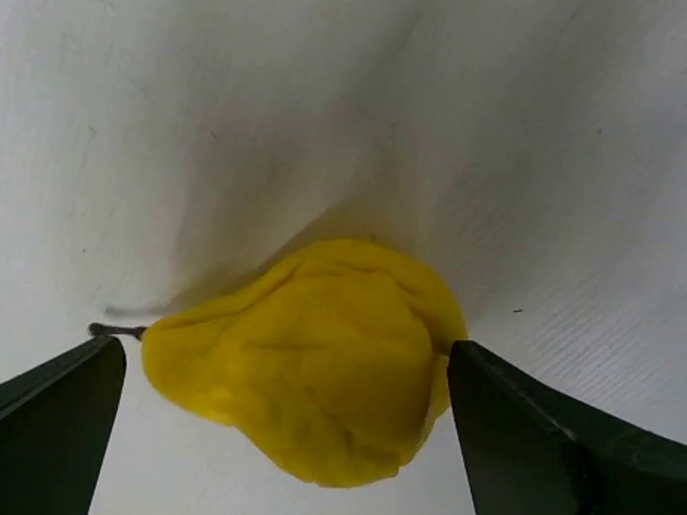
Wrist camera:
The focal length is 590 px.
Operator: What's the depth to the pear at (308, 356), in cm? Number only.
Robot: 13.4
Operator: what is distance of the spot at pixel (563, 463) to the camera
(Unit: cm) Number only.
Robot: 8.2
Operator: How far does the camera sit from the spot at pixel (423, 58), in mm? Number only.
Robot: 132
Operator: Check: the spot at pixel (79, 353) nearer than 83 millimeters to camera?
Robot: no
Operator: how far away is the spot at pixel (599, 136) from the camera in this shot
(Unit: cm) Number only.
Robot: 14.5
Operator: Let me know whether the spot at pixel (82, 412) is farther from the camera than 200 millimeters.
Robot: no
